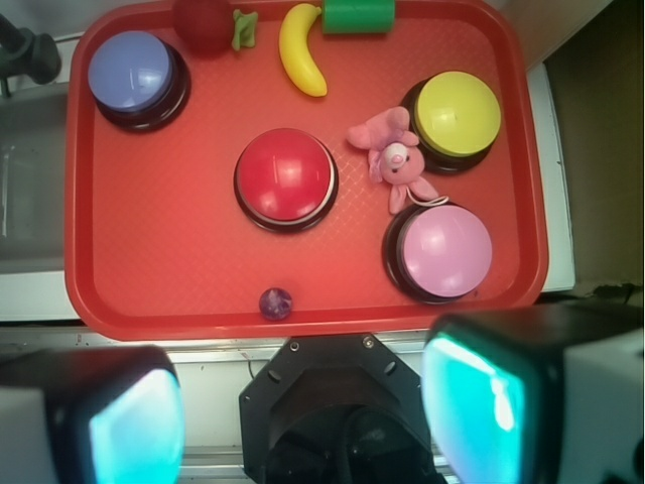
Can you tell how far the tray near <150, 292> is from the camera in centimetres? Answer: 28cm.
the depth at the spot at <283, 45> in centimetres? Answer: 29cm.
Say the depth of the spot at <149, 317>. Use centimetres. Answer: 28cm.
